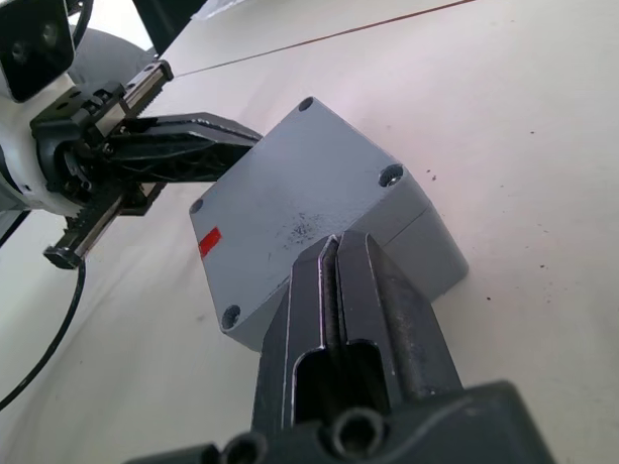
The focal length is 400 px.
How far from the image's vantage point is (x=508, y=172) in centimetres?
16.6

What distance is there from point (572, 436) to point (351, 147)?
105 mm

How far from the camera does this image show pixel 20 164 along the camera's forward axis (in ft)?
0.594

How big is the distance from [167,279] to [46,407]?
0.103 m

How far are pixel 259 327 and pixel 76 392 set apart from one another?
0.188m

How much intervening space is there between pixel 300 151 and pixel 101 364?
19.2 cm

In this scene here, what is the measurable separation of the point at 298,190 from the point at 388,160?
3.1 centimetres

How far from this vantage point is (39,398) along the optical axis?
0.813 ft

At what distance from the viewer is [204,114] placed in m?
0.185

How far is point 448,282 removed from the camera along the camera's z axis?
0.140 metres

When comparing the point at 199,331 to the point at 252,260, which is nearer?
the point at 252,260

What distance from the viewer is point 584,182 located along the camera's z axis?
0.490 ft

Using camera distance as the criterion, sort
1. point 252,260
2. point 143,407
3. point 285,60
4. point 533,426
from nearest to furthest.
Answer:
1. point 533,426
2. point 252,260
3. point 143,407
4. point 285,60

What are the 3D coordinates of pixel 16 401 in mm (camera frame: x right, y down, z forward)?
(-189, 110, 255)

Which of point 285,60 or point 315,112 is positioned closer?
point 315,112

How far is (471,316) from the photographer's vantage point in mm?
134

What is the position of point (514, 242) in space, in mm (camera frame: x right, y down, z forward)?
(76, 4, 144)

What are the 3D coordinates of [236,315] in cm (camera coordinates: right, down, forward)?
(-2.1, 2.5, 11.7)

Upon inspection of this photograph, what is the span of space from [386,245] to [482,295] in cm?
4.6

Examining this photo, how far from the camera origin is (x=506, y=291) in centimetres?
13.4

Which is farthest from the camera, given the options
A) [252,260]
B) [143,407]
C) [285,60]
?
[285,60]

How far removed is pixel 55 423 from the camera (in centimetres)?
23.0

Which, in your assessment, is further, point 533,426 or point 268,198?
point 268,198
